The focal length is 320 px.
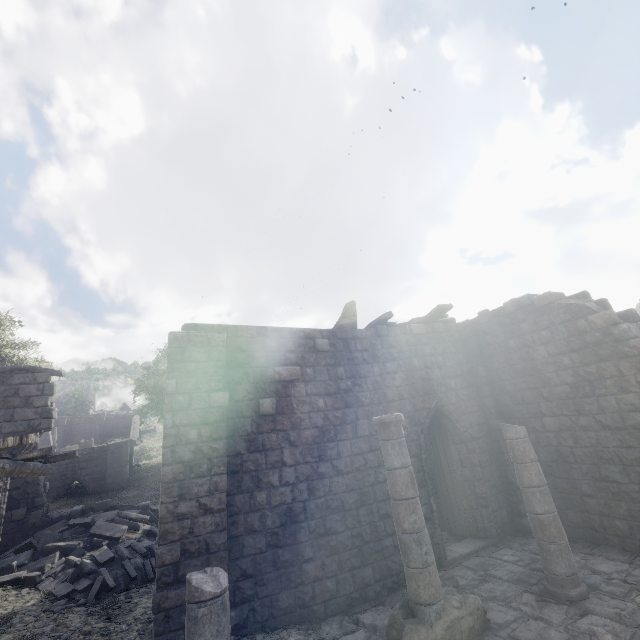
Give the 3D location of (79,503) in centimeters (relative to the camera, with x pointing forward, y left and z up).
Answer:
(1991, 1496, -1141)

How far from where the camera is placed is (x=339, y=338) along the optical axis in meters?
9.91

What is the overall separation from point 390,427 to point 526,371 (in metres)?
6.59

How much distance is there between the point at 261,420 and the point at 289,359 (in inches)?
71.2

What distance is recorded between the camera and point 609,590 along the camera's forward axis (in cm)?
644

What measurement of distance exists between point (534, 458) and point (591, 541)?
12.6 feet

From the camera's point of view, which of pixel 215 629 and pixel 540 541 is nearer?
pixel 215 629

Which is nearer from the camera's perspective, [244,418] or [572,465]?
[244,418]

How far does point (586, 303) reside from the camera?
341 inches

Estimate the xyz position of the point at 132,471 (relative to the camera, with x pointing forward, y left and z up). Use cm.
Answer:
(2672, 1566, -1265)

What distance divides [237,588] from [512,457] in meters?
6.70

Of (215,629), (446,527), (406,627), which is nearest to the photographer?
(215,629)

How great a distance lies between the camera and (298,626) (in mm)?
6734

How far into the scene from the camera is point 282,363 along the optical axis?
29.1 feet

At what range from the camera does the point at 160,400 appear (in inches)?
806

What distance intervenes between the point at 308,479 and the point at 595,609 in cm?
595

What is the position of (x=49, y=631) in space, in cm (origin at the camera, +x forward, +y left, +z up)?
(673, 569, -656)

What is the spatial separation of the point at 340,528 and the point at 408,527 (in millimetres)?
3036

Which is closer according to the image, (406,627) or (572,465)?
(406,627)

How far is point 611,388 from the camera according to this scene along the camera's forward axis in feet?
26.6

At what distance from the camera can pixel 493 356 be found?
11211 mm

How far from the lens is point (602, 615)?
575 cm

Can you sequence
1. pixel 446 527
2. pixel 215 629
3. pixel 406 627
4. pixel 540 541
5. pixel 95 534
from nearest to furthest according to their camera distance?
pixel 215 629 < pixel 406 627 < pixel 540 541 < pixel 446 527 < pixel 95 534
